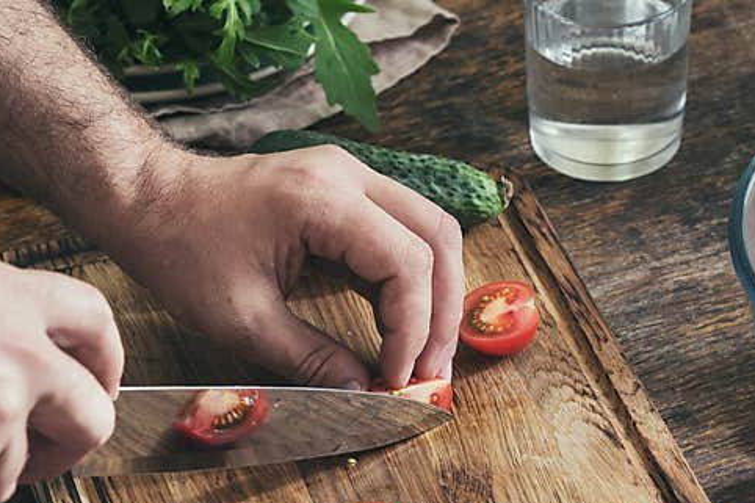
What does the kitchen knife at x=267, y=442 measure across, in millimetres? ~34 millimeters
